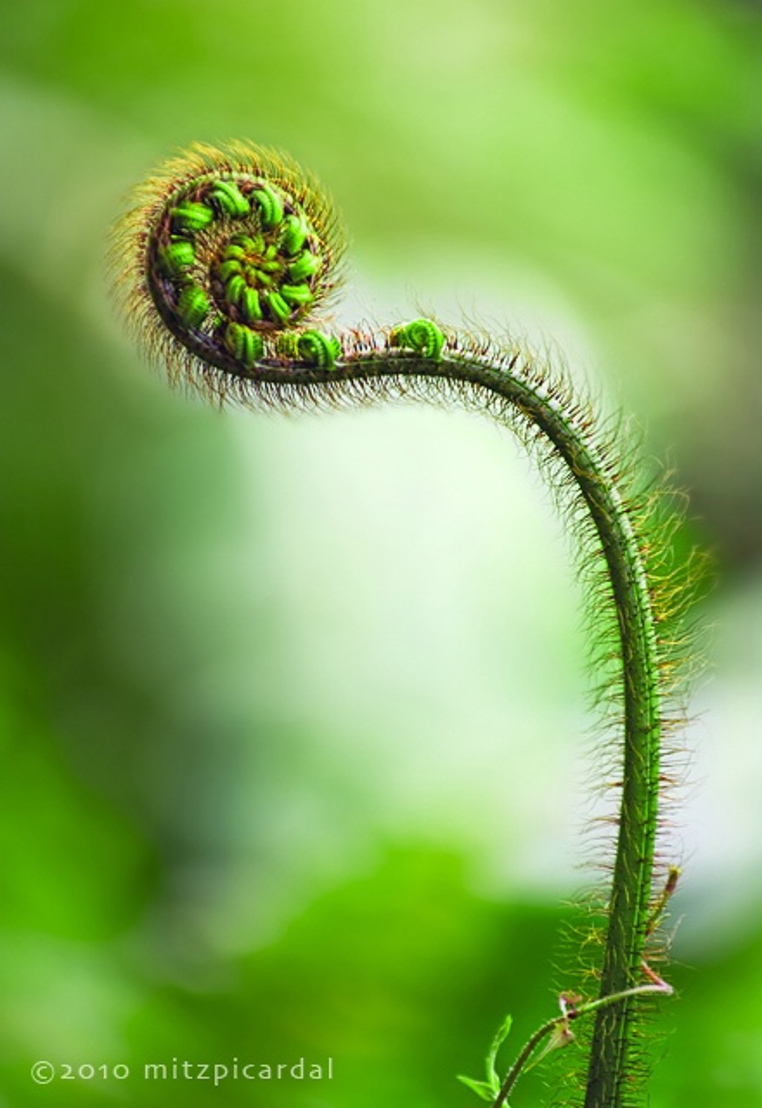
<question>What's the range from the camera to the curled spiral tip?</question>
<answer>Approximately 25 cm</answer>
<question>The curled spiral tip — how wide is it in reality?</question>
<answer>Approximately 3 cm</answer>
